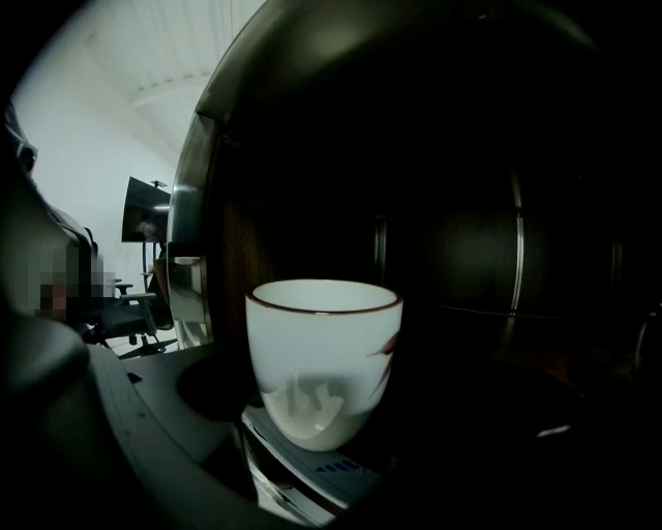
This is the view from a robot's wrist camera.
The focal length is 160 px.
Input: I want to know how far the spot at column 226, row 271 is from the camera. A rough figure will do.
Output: about 5 inches
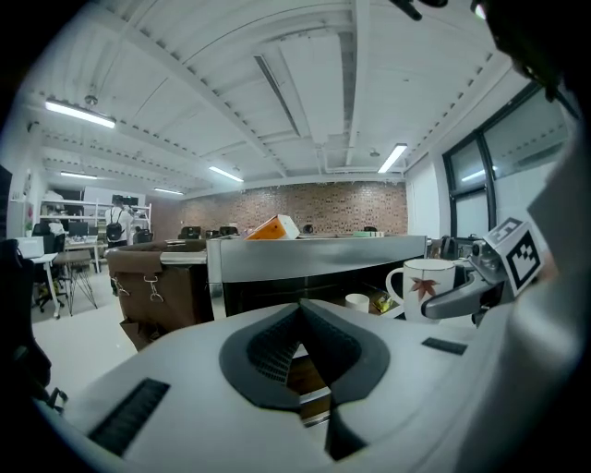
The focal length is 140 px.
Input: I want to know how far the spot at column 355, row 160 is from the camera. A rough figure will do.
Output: about 125 inches
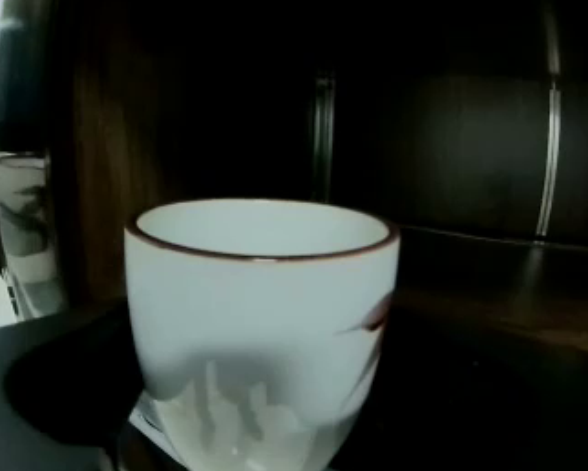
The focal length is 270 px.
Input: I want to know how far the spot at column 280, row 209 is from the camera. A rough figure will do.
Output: about 4 inches
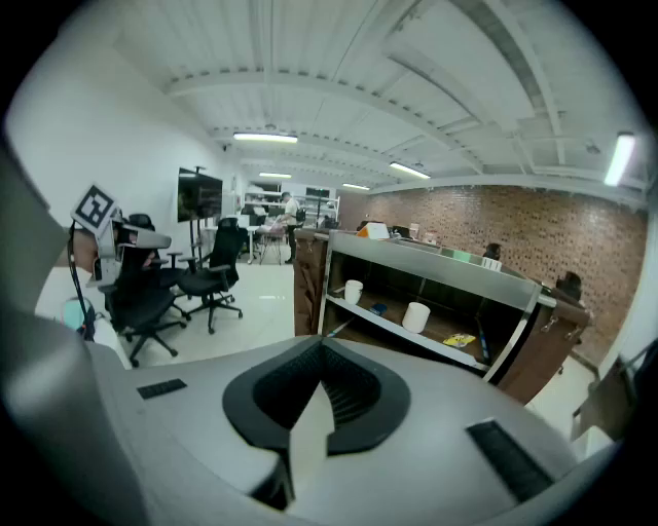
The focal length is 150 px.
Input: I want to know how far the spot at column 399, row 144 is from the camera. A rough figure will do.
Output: about 103 inches
